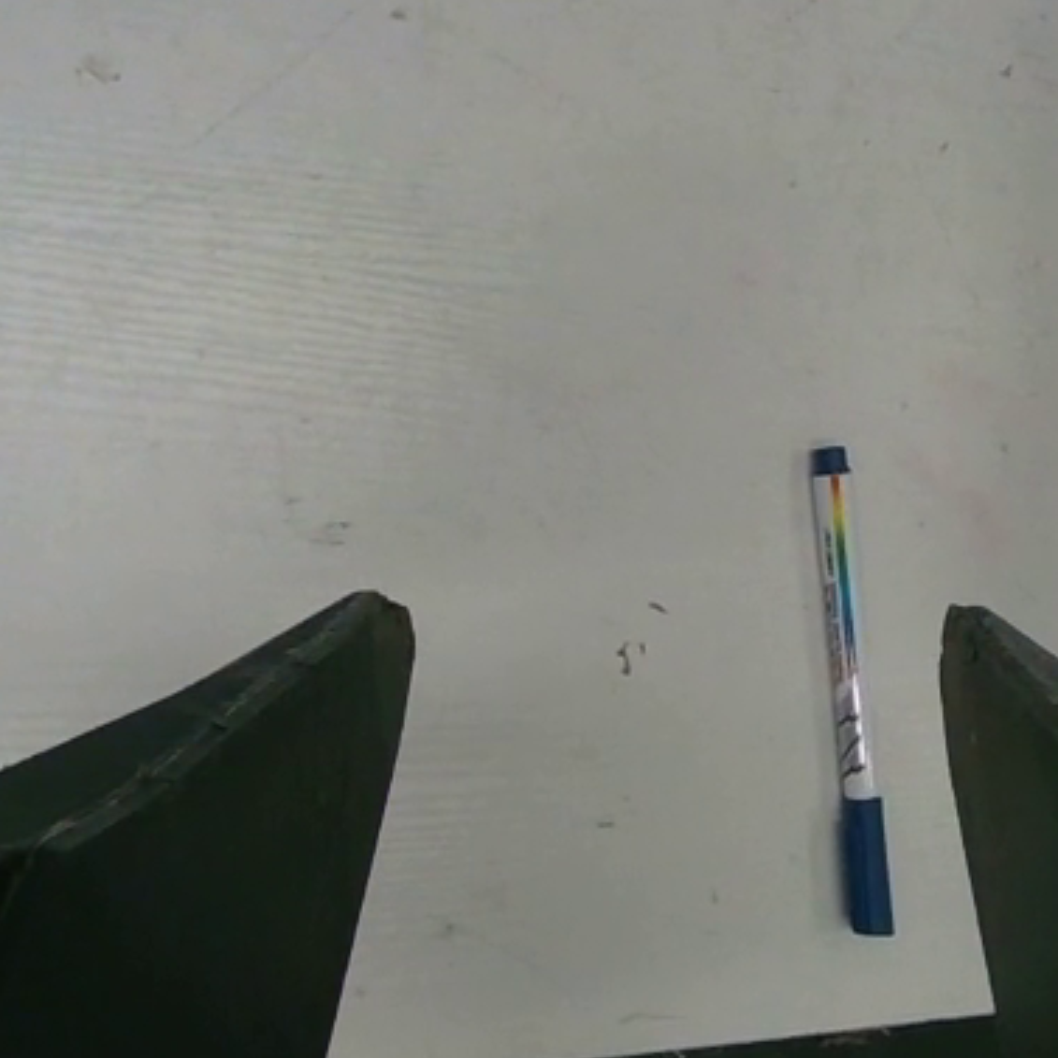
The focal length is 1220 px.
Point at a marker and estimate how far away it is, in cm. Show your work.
Position in the image: (843, 627)
Opposite edges: (827, 447), (872, 936)
Apparent size = sqrt((872 - 827)^2 + (936 - 447)^2) = 491 px
True size: about 14.0 cm
Depth = focal length * true size / apparent size = 1220 * 14.0 / 491 = 34.8 cm
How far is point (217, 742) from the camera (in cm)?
9.7
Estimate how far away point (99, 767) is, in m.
0.091
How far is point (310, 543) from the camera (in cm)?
29.7
